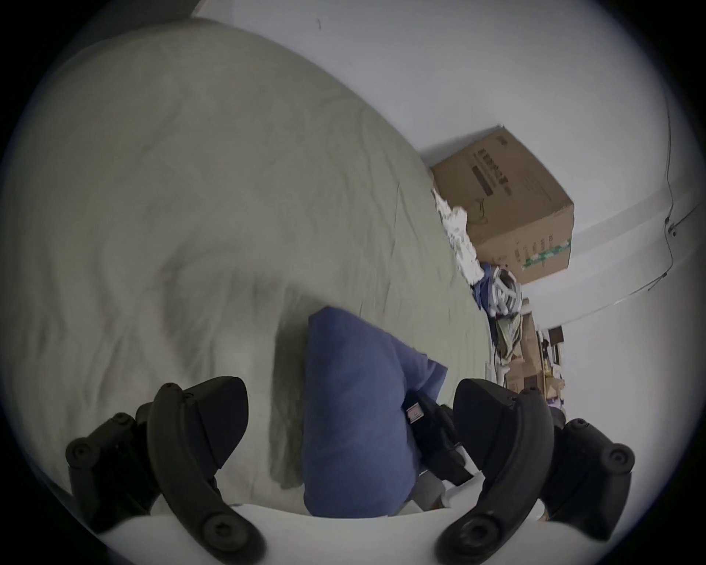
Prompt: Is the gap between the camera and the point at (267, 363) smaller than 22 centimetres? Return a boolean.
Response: True

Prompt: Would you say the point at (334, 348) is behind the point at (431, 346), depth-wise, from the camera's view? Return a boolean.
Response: False

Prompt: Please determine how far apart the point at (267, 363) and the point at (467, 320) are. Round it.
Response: Roughly 54 centimetres in a straight line.

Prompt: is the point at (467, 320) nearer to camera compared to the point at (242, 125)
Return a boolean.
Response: False

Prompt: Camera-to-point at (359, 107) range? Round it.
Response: Somewhere near 57 centimetres.

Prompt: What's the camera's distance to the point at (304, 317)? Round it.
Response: Estimated at 19 centimetres.

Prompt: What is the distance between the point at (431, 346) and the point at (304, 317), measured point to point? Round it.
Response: Somewhere around 24 centimetres.

